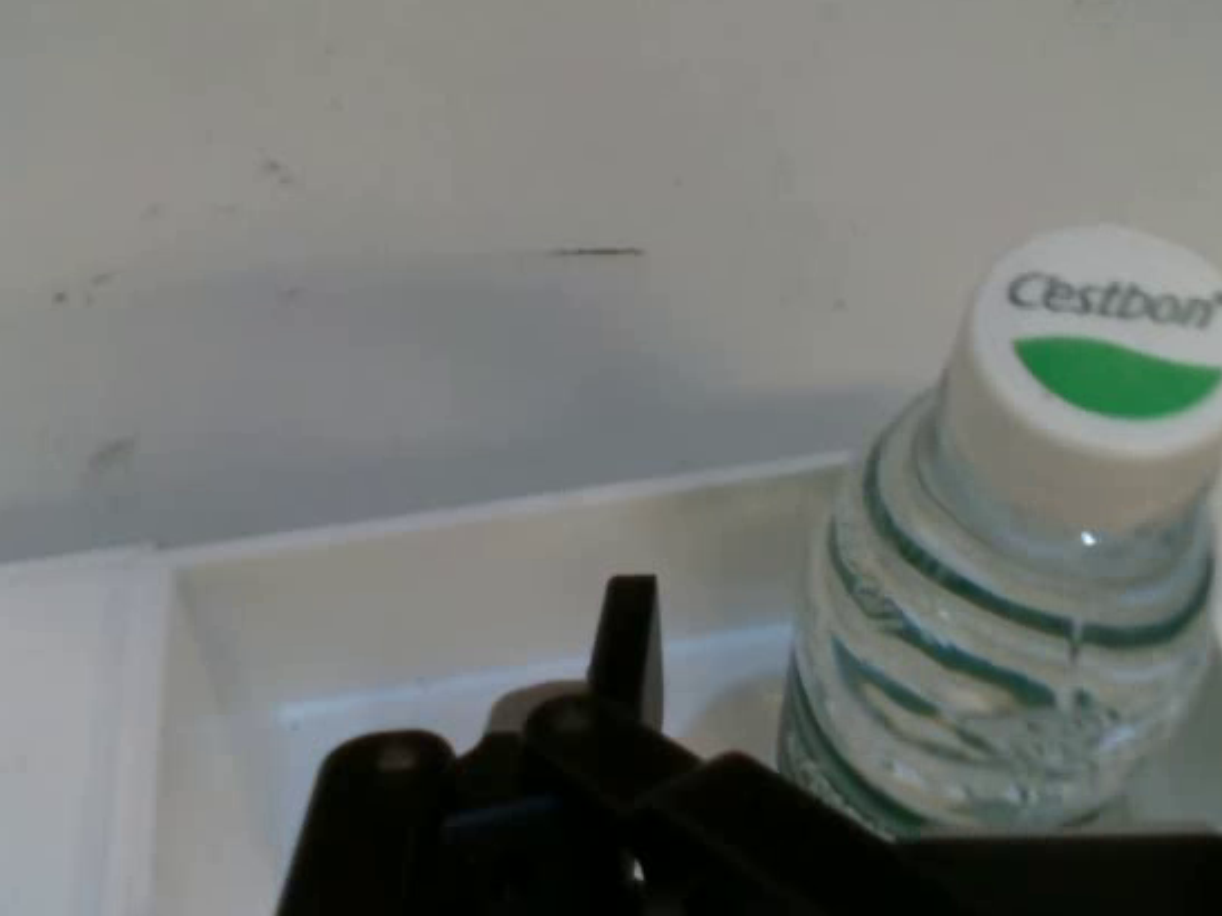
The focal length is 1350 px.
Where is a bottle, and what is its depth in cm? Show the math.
Pixel: (1042, 584)
Opposite edges: (833, 504), (1214, 571)
Size in pixels = sqrt((1214 - 833)**2 + (571 - 504)**2) = 387 px
Actual size ~ 5.1 cm
Distance from the camera = focal length * actual size / size in pixels = 1350 * 5.1 / 387 = 17.8 cm
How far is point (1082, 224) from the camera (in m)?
0.400
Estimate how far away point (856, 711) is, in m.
0.196
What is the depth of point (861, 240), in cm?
39.9
